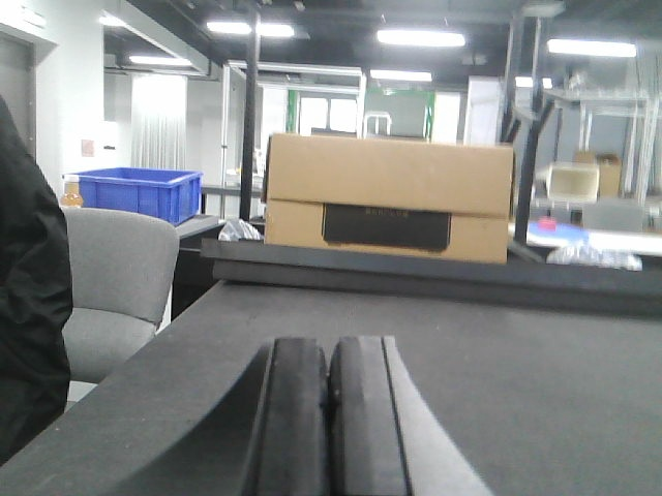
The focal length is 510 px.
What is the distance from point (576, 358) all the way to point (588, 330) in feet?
0.521

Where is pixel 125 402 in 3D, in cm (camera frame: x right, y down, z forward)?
(-19.6, 17.9, 51.8)

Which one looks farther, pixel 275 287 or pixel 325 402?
pixel 275 287

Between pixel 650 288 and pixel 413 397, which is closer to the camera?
pixel 413 397

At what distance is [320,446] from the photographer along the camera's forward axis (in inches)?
2.97

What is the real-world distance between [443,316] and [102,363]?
81.7 cm

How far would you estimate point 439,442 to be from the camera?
78mm

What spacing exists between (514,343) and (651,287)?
14.23 inches

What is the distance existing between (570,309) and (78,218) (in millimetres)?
1134

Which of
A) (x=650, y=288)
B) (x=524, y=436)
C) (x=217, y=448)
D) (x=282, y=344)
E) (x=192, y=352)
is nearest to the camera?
(x=217, y=448)

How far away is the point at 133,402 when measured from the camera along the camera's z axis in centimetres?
51.9

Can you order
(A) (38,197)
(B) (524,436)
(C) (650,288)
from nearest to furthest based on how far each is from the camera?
(B) (524,436) → (A) (38,197) → (C) (650,288)

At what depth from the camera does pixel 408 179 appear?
97.4 cm

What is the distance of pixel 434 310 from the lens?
90.1 centimetres

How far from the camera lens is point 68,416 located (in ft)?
1.595

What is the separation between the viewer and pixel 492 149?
3.161 ft

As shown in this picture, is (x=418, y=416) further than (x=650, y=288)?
No

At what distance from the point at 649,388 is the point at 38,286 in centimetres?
81.3

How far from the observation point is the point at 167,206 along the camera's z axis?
1.676 m

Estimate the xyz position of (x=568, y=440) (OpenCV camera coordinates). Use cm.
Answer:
(23.7, 20.5, 48.9)

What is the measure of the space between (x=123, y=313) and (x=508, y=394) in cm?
96.0

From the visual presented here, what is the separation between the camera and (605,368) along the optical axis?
677mm

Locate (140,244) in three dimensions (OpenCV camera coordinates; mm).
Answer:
(-438, 45, 1244)
